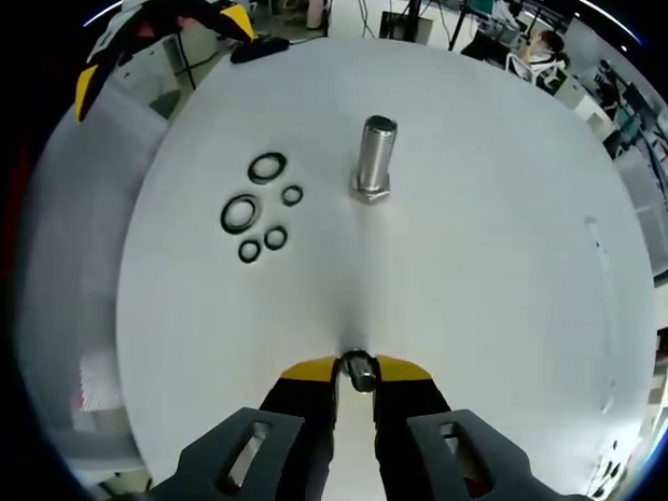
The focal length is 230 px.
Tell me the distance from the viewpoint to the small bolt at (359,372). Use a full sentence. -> The camera's distance to the small bolt at (359,372) comes out to 11.2cm.
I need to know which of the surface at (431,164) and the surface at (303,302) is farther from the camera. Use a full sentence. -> Looking at the surface at (431,164) and the surface at (303,302), the one further back is the surface at (431,164).
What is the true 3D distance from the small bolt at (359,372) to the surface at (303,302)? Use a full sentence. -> Going straight from the small bolt at (359,372) to the surface at (303,302) covers 5.7cm.
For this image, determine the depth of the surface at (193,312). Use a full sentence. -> Along the camera's viewing axis, the surface at (193,312) is 14.2cm out.
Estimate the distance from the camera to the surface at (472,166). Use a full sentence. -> The camera's distance to the surface at (472,166) comes out to 18.4cm.
